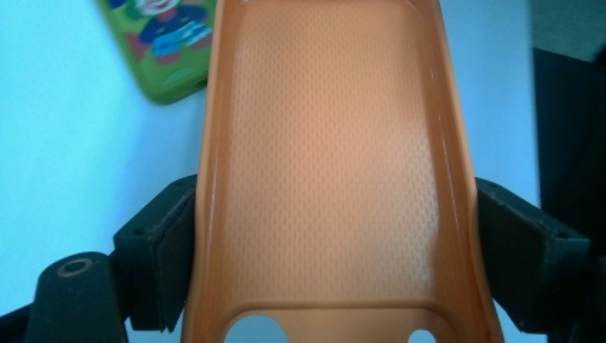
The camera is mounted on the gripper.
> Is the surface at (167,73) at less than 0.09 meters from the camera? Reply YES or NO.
NO
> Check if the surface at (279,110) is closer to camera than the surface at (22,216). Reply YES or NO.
YES
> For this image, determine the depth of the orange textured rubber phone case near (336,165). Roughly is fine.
0.09 meters
